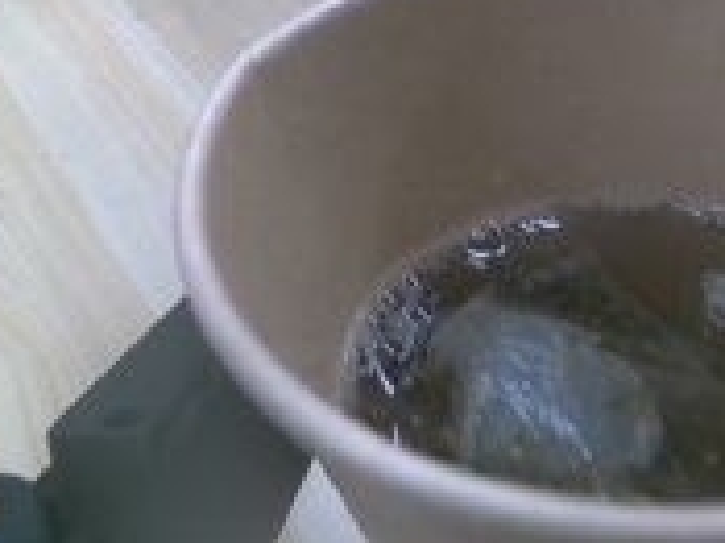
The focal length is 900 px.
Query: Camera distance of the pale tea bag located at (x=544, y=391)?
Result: About 8.4 centimetres.
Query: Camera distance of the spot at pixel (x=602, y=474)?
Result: About 7.9 centimetres.
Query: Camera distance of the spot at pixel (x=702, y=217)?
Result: About 9.2 centimetres.
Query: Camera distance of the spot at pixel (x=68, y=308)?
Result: About 19.2 centimetres.
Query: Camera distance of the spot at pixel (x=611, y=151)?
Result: About 9.4 centimetres.
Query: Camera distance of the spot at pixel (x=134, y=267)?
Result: About 19.7 centimetres.
